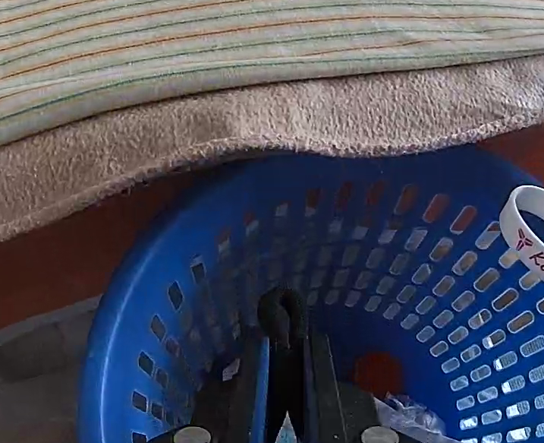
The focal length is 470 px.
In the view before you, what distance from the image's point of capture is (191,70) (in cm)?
13.3

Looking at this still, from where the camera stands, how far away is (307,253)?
0.28 meters

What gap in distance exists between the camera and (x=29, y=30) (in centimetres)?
14.8

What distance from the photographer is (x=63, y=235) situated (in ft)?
0.59

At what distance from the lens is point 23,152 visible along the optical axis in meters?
0.12

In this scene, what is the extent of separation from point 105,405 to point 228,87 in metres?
0.11

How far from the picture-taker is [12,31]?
147 mm

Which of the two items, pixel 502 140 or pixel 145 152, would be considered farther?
pixel 502 140

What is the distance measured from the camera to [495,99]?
15.6 cm

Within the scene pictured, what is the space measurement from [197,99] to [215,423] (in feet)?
0.30

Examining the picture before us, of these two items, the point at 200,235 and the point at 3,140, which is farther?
the point at 200,235

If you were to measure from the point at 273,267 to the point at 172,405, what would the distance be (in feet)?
0.33

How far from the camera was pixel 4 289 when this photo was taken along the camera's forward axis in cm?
20.4

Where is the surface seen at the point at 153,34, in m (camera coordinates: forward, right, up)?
(0.148, -0.041, 0.064)

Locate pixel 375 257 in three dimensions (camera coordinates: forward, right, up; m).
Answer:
(0.294, 0.066, -0.023)

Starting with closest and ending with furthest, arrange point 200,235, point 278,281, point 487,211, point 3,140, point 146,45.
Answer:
point 3,140, point 146,45, point 200,235, point 487,211, point 278,281

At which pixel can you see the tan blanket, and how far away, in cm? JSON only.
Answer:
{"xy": [99, 174], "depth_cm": 12.3}

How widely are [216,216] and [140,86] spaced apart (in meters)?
0.08
